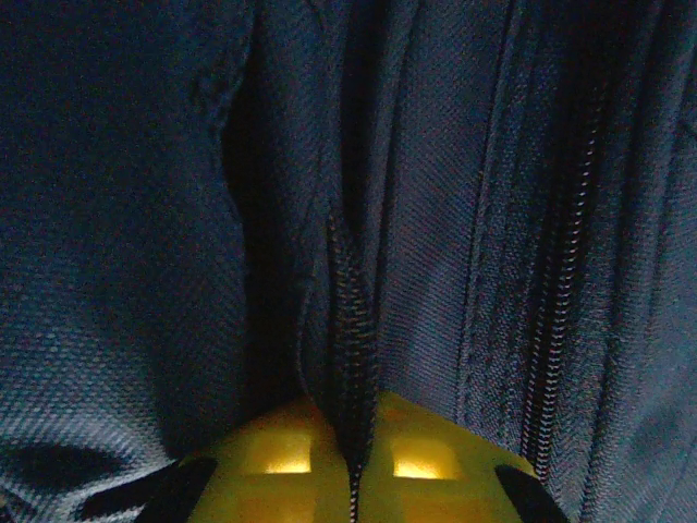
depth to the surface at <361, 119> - 8.5 cm
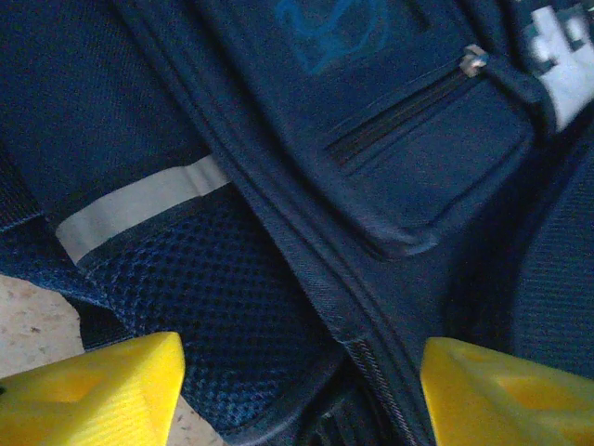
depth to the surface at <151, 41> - 10.2 cm
